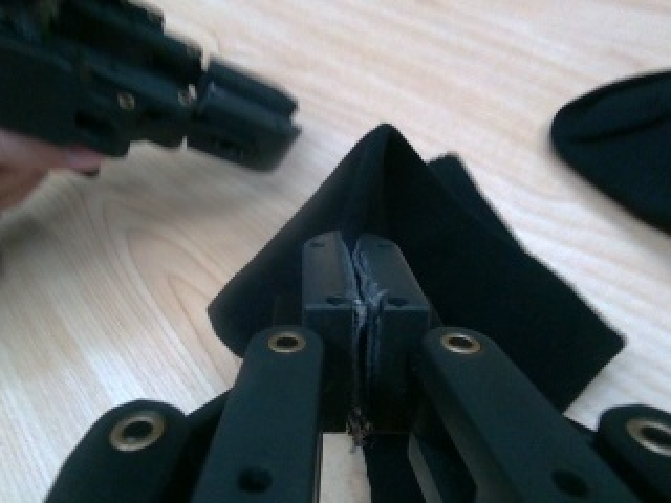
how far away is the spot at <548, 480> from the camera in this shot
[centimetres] 4.9cm
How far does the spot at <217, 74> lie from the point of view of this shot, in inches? 6.9in
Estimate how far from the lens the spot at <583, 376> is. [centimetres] 12.8cm
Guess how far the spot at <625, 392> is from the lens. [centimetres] 14.1cm
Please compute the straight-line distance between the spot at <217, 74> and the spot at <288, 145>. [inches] 1.6in
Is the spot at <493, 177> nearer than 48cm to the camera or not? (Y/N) Y
